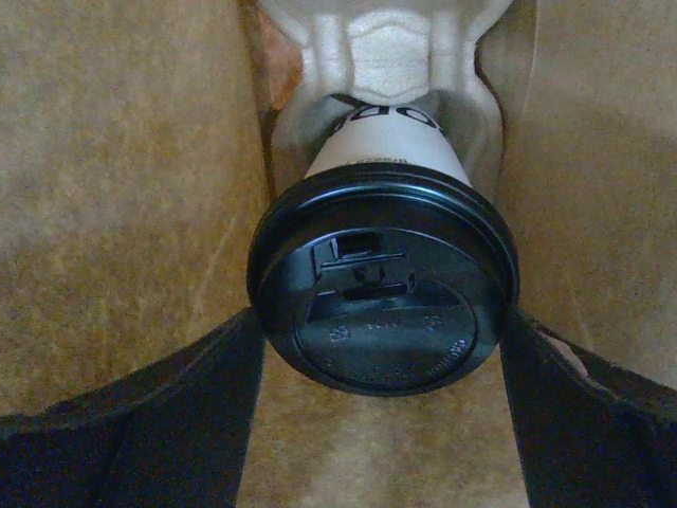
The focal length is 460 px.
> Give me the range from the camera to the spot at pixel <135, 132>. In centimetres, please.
Somewhere near 14.6 cm.
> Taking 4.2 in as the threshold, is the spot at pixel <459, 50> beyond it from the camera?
Yes.
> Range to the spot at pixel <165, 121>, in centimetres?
It's 15.8 cm away.
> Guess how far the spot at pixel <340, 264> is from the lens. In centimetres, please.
Somewhere near 12.0 cm.
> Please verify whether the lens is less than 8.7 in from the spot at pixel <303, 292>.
Yes.
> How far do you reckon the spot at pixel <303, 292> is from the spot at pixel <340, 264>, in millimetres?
14 mm
